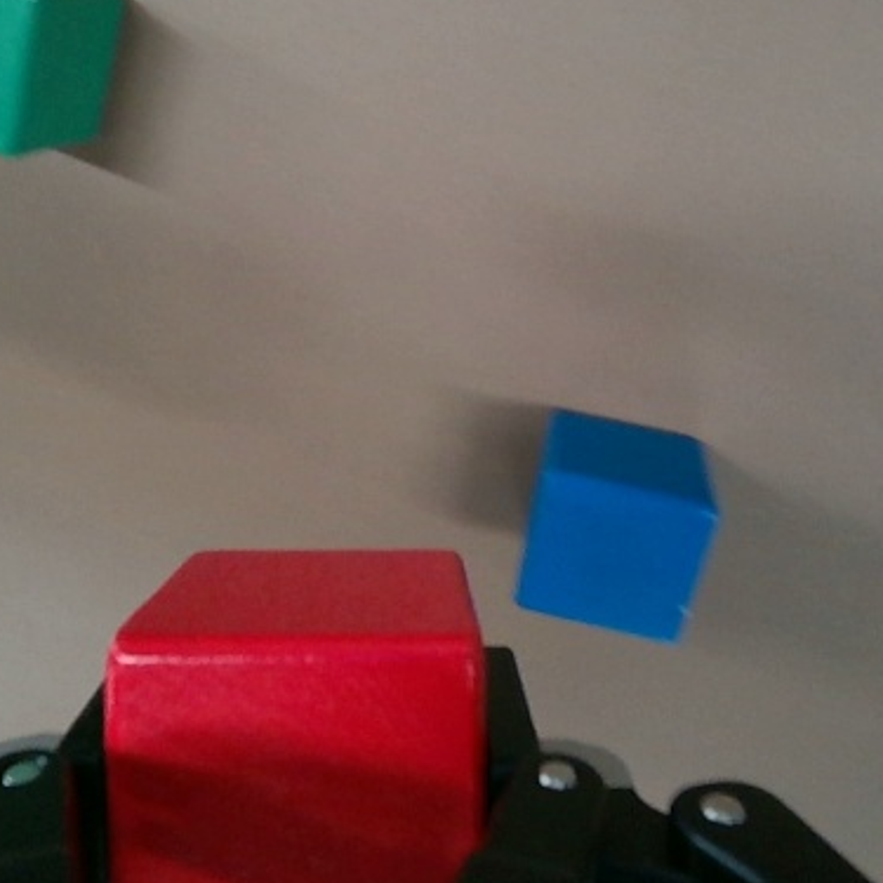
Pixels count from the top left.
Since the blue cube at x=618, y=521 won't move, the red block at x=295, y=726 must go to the right in the image to meet it.
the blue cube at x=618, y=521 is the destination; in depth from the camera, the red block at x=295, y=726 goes farther
